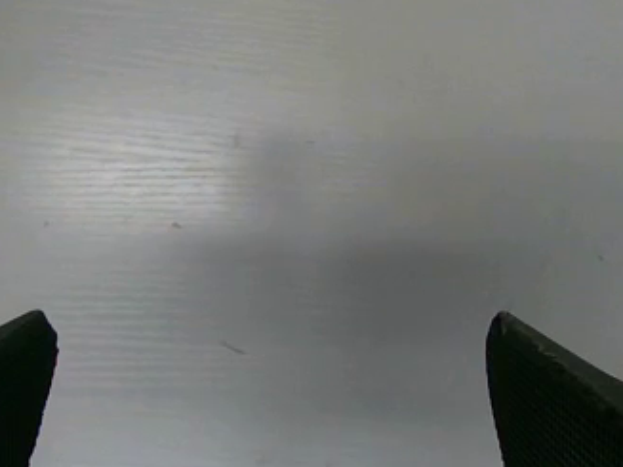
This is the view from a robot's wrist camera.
Query: Who is nearer to the camera, the spot at 340,262 or the spot at 20,399?
Result: The spot at 20,399
Query: Estimate depth: the spot at 202,233. A rough figure will do.
Result: 321 mm
Query: What is the distance between the spot at 340,262 and the spot at 77,48, measured point to point? A rough figure will do.
Result: 144 mm
Query: Camera-to-spot at 233,105 range? A rough figure will do.
Result: 319 mm
Query: Depth reading at the spot at 330,225? A rough figure will do.
Result: 323 mm
